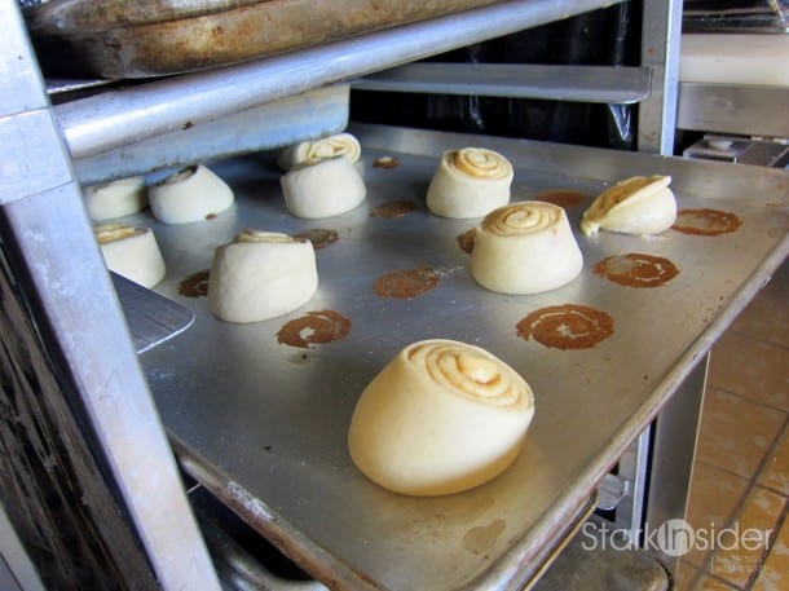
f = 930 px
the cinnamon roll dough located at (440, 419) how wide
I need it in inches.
3.5 inches
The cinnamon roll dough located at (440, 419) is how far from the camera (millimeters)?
437 millimeters
